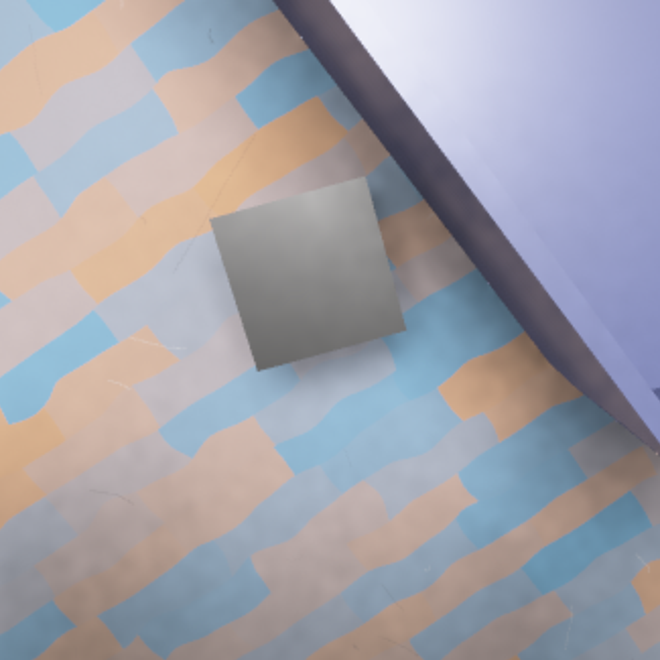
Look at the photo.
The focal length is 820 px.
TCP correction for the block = 7 millimetres left, 32 millimetres up
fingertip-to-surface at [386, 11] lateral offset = 8 millimetres right
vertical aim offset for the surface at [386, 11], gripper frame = 80 millimetres up
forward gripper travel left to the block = 57 millimetres
